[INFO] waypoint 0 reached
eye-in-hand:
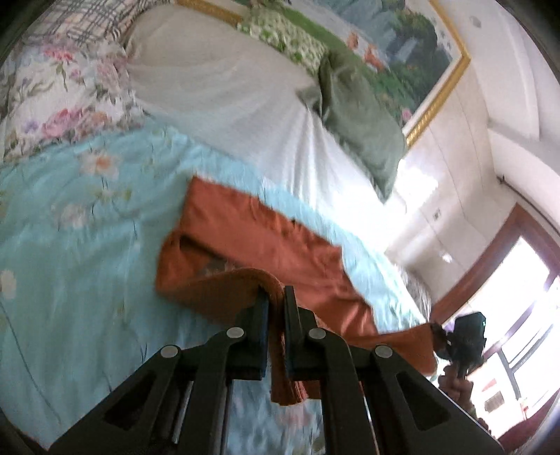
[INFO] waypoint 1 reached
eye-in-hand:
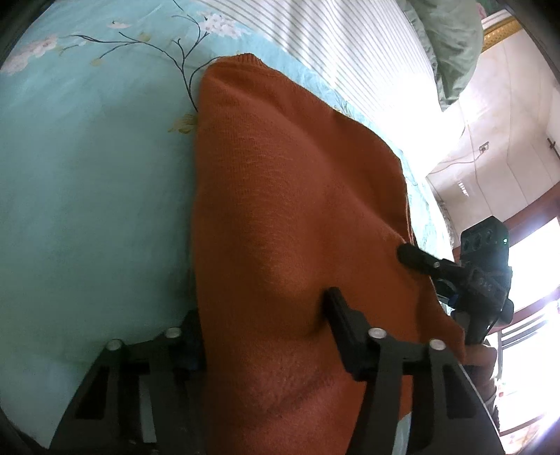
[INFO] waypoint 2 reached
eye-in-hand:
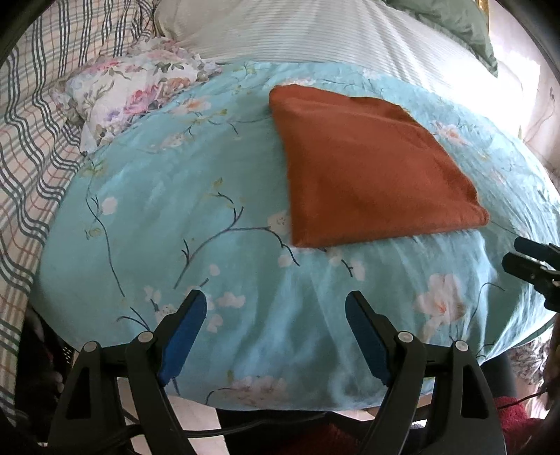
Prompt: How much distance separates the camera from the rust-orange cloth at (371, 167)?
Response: About 19.0 cm

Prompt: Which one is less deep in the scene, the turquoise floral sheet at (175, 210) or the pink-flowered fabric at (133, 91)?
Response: The turquoise floral sheet

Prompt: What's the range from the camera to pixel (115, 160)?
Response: About 27.3 cm

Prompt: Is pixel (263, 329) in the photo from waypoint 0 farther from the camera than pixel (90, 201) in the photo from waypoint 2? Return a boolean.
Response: False

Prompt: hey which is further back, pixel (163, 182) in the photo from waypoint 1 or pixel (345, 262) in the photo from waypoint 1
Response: Pixel (345, 262) in the photo from waypoint 1

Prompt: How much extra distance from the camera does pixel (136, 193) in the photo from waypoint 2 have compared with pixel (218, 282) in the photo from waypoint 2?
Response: About 6.6 cm

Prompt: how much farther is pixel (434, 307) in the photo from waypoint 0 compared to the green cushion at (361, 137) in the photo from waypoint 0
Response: About 92.6 cm

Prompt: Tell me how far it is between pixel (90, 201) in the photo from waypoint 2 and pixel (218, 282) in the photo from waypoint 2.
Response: About 23.9 cm

